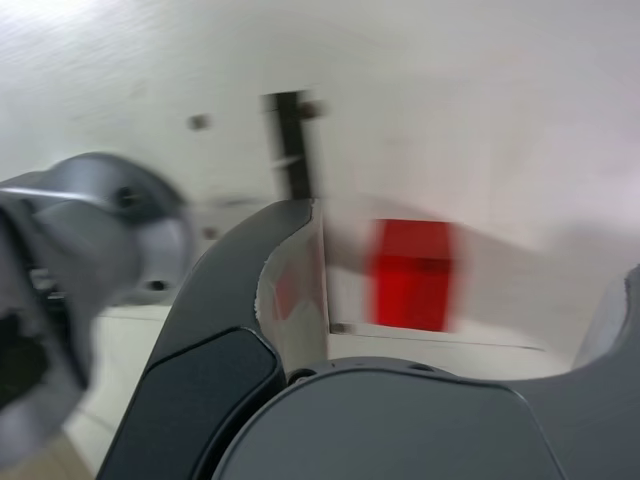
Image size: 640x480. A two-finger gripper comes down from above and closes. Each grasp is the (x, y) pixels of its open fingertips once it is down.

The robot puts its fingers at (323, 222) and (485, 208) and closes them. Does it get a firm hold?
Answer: No

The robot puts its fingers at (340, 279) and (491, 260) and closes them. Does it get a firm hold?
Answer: Yes

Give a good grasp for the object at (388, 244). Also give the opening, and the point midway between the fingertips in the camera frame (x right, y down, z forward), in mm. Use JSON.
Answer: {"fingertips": [[355, 267], [470, 272]], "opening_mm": 61, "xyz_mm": [51, 16, 212]}

